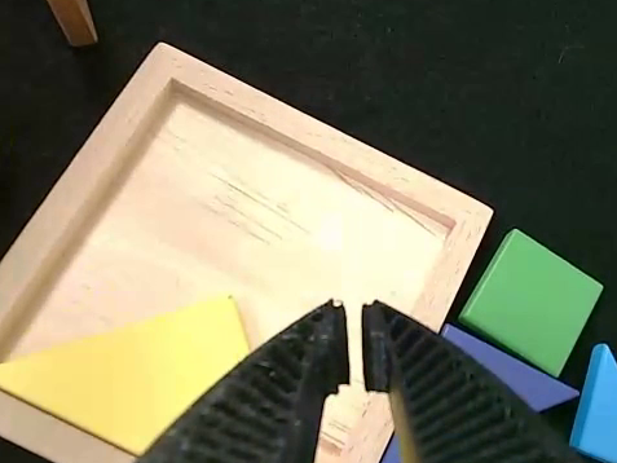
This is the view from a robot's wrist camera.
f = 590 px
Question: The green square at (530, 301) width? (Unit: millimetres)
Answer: 36

